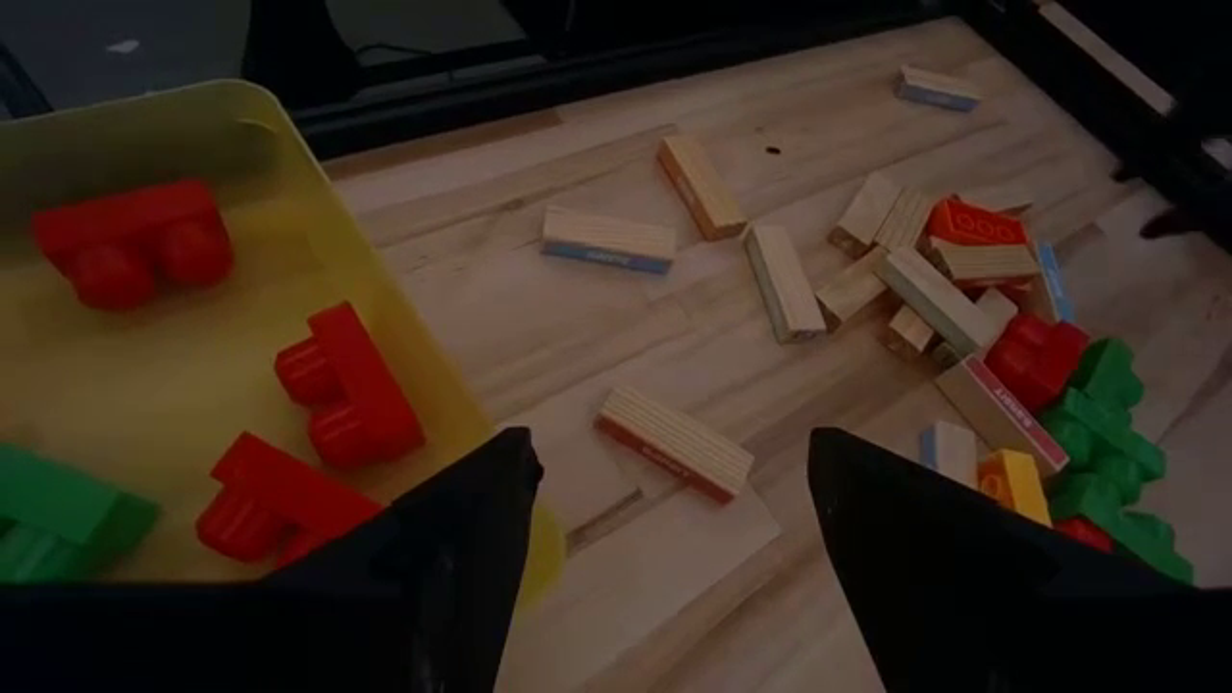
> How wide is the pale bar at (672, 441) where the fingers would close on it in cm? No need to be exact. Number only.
3
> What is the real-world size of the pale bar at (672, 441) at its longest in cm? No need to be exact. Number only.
8
